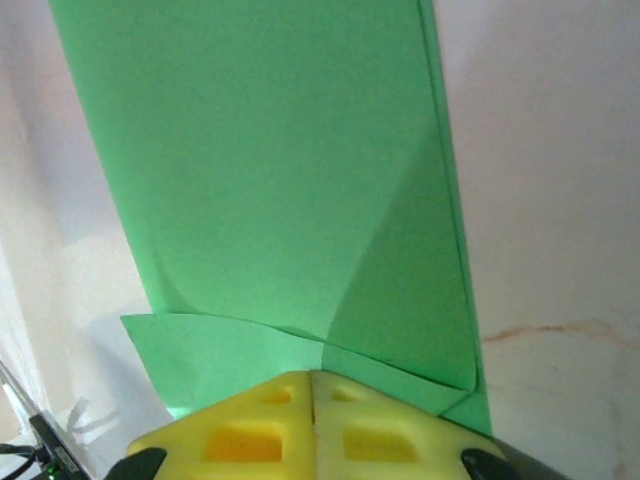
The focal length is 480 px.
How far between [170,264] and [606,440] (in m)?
0.097

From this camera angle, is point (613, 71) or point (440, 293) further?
point (440, 293)

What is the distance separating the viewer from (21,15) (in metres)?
0.137

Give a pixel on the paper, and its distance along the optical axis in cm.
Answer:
(261, 152), 8.1 cm

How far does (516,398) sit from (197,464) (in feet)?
0.136

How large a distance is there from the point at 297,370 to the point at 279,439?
19mm

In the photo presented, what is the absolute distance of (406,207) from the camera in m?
0.063

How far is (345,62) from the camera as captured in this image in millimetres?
62

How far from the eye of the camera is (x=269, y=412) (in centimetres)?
7.5

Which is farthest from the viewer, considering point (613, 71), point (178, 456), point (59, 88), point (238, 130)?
point (59, 88)

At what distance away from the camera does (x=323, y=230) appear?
7.7 centimetres

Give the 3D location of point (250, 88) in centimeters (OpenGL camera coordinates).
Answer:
(-1.1, 2.5, -7.7)

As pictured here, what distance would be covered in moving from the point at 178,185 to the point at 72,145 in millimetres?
62

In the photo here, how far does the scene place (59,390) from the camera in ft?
1.082

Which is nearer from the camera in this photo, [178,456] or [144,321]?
[178,456]

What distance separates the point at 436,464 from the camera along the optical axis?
0.203 feet

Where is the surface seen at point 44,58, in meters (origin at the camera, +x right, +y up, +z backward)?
(-0.080, 0.053, -0.135)

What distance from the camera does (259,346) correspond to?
0.104 metres
